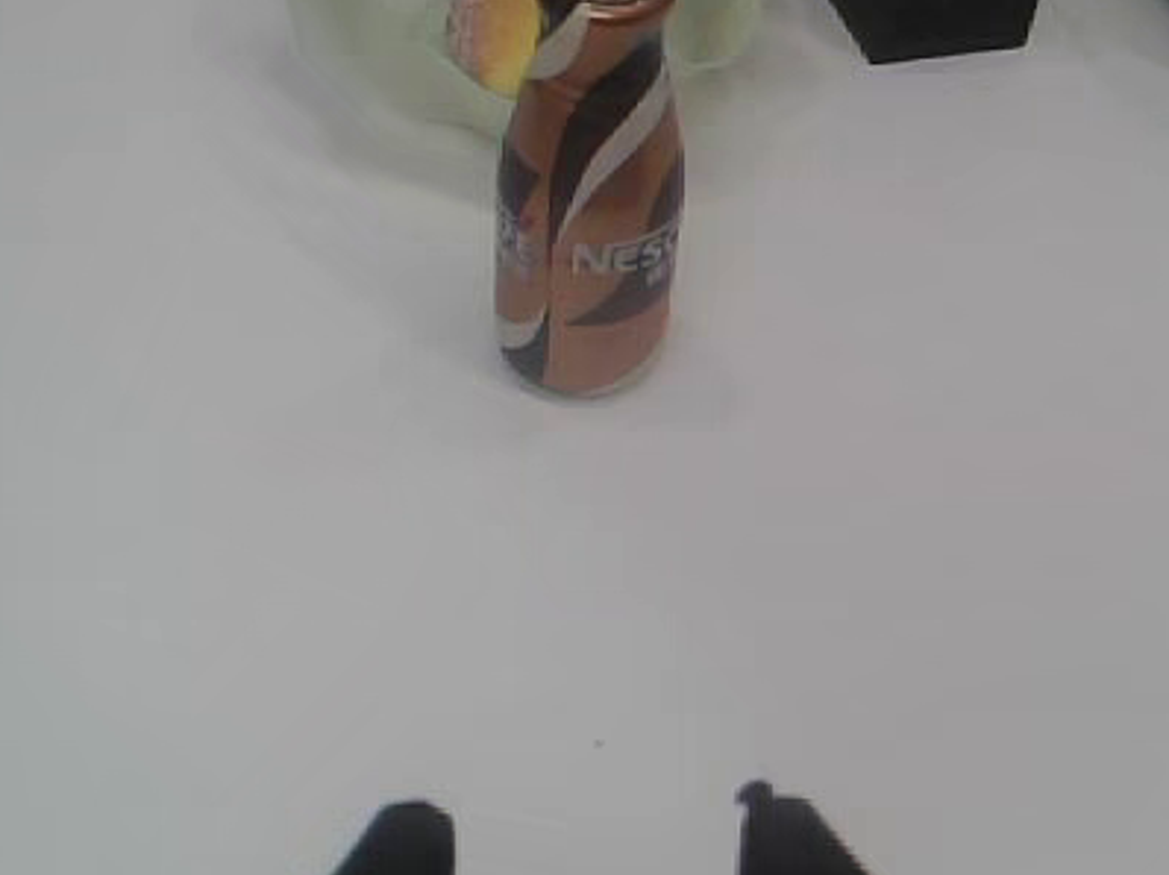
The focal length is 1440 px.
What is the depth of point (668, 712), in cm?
40.7
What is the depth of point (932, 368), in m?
0.50
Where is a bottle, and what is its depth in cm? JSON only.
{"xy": [588, 189], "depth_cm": 41.4}
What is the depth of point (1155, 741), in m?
0.41
